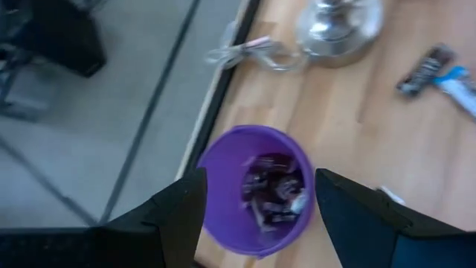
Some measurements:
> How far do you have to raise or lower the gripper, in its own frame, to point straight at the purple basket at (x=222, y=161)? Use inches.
The gripper should go 3.7 inches down.
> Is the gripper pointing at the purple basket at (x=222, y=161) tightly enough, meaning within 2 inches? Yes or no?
No
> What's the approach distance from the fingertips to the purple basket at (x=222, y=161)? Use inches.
Still 8.4 inches.
